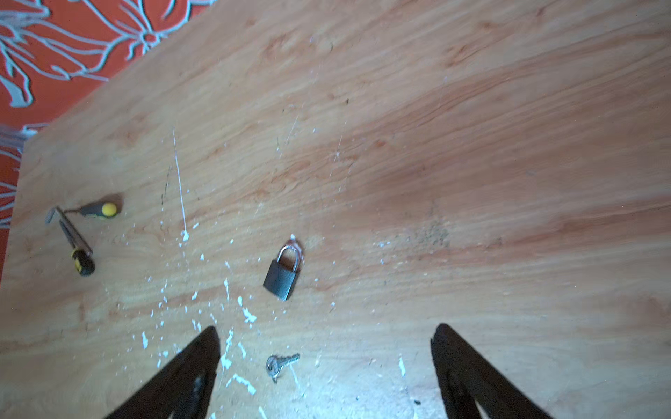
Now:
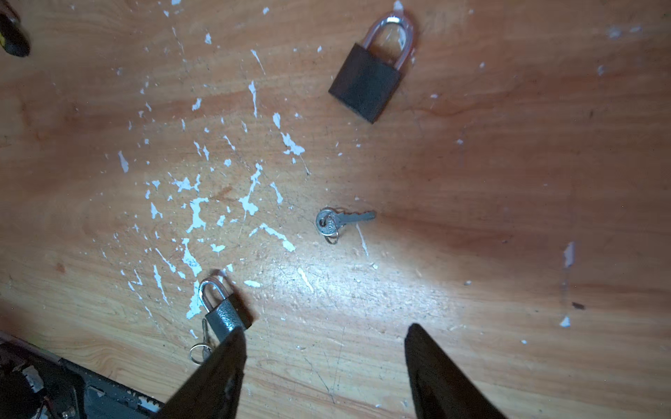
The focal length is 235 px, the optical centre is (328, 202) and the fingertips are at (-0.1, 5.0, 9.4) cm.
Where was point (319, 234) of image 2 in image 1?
[269, 376]
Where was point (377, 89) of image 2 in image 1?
[285, 282]
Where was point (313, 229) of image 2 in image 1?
[265, 373]
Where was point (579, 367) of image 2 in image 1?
out of view
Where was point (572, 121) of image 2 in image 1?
[379, 287]
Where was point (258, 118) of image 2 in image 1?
[229, 300]
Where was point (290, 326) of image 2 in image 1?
out of view
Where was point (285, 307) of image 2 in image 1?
out of view
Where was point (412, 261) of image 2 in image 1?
[325, 386]
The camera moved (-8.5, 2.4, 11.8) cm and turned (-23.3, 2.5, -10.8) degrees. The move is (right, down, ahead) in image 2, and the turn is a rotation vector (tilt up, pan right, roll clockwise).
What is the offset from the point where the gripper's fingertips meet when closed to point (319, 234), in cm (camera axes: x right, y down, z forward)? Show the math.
Match in image 1: (269, 376)
Lens distortion: small
Corrected for the turn = (269, 376) rotated by (23.3, -2.5, 10.8) degrees = (250, 247)
Parallax in x = 250 - 319 = -69 px
Pixels from centre = 250 - 328 = -78 px
Depth = (focal length · move right - pixels from centre · move ahead) / parallax = (235 · (-8.5) - (-78) · 11.8) / (-69) = (-1997.5 - (-920.4)) / (-69) = -1077.1 / (-69) = 15.6 cm
Right of the camera = (x - centre x) · depth / focal length = (319 - 328) · 15.6 / 235 = -0.6 cm
Down from the camera = (y - centre y) · depth / focal length = (234 - 202) · 15.6 / 235 = 2.1 cm
Offset = (right, down, depth) - fingertips = (-0.6, 2.1, 15.6) - (-0.1, 5.0, 9.4) = (-0.5, -2.9, 6.2) cm
Between the fingers? no
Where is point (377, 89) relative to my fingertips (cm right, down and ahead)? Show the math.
Match in image 1: (285, 282)
Lens distortion: small
Corrected for the turn = (285, 282) rotated by (23.3, -2.5, 10.8) degrees = (271, 174)
Parallax in x = 271 - 377 = -106 px
Pixels from centre = 271 - 328 = -57 px
Depth = (focal length · move right - pixels from centre · move ahead) / parallax = (235 · (-8.5) - (-57) · 11.8) / (-106) = (-1997.5 - (-672.6)) / (-106) = -1324.9 / (-106) = 12.5 cm
Right of the camera ≈ 2.6 cm
Down from the camera ≈ -5.7 cm
Offset = (right, down, depth) - fingertips = (2.6, -5.7, 12.5) - (-0.1, 5.0, 9.4) = (2.7, -10.7, 3.1) cm
Between the fingers? no
